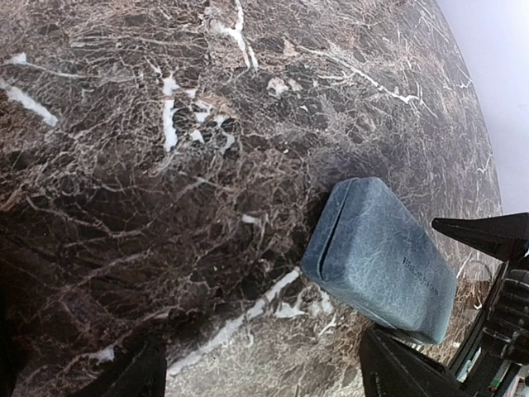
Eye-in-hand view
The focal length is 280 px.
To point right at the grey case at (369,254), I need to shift 54 mm to the right and 7 mm up.
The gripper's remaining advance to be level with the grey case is 50 mm.
